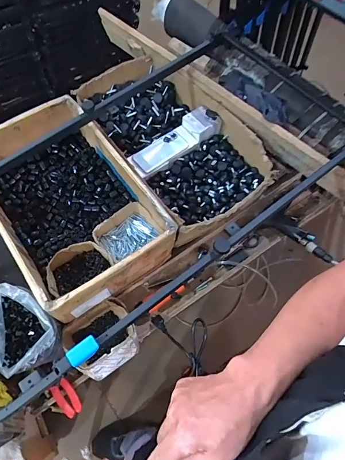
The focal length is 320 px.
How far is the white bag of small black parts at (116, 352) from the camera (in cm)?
78.6
